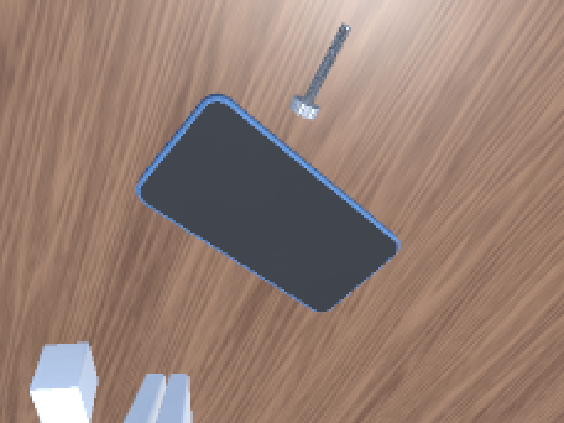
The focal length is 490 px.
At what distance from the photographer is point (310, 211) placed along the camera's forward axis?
0.28m

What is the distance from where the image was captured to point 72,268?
0.953 feet

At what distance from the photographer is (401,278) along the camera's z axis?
33.4 centimetres

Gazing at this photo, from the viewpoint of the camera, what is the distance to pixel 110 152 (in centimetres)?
25.8

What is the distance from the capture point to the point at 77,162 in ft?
0.84

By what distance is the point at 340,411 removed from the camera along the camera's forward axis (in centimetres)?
40.1

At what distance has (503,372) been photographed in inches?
15.91

